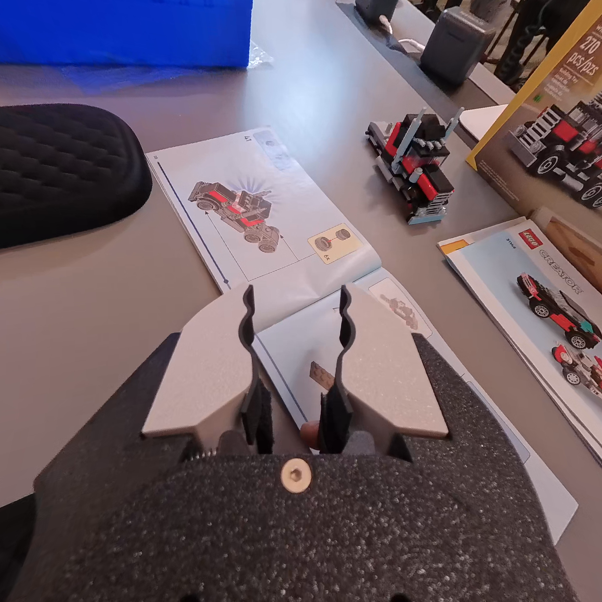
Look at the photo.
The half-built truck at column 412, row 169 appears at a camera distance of 0.229m.
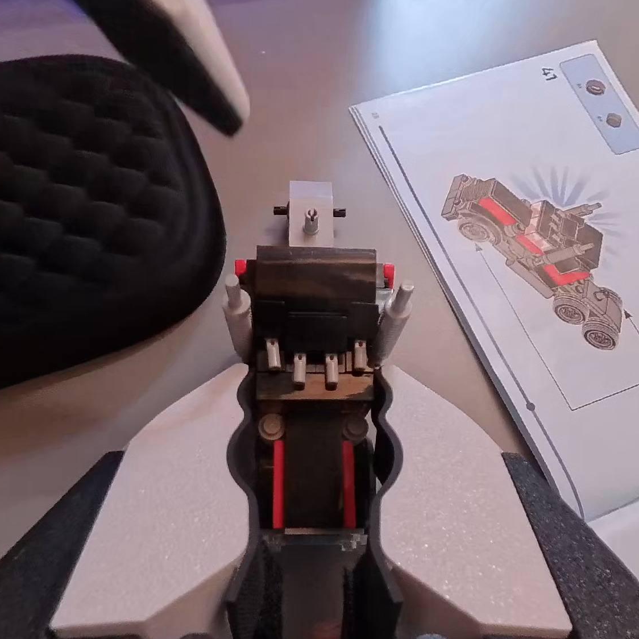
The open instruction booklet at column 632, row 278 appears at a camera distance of 0.195m.
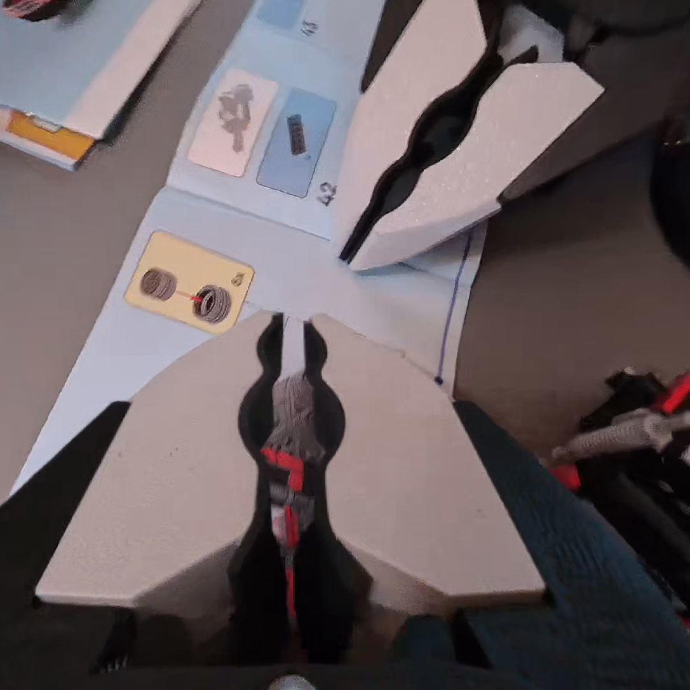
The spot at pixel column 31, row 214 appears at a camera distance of 0.178m.
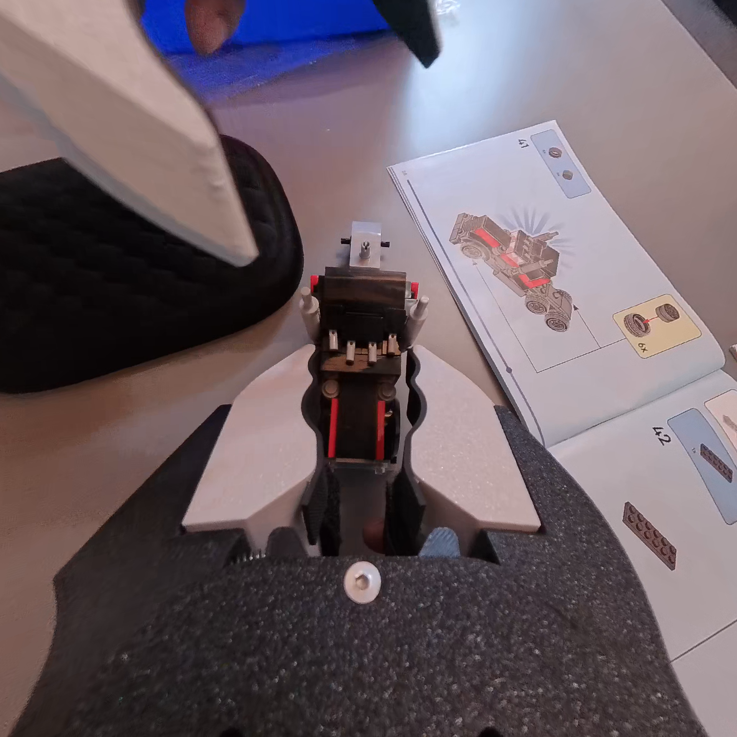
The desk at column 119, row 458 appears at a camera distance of 0.149m.
